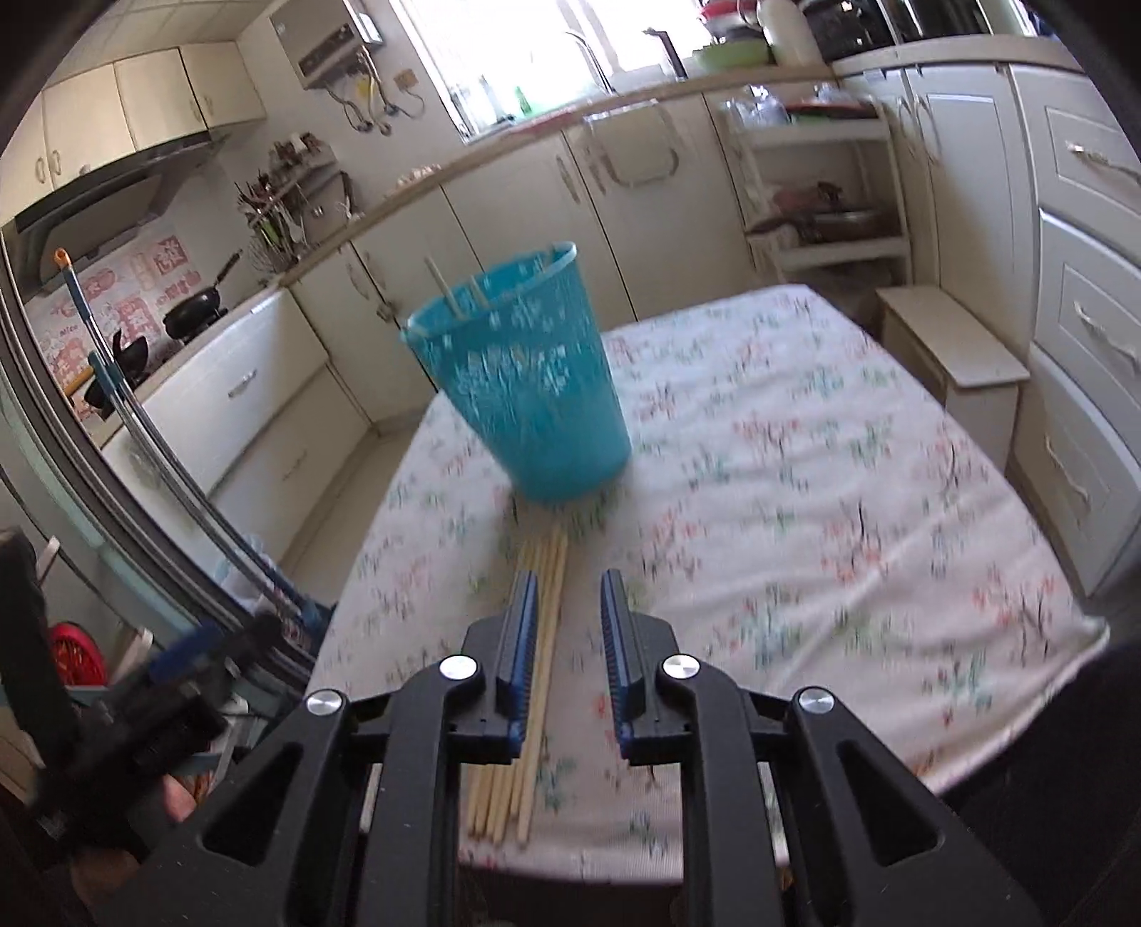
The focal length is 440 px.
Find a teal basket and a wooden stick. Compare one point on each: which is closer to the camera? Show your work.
Teal basket: pixel (520, 365), depth: about 24.6 cm
Wooden stick: pixel (560, 565), depth: about 27.8 cm
Comparison: 24.6 < 27.8
Closer: teal basket
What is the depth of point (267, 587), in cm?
65.1
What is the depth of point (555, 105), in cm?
118.6
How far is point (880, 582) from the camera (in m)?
0.176
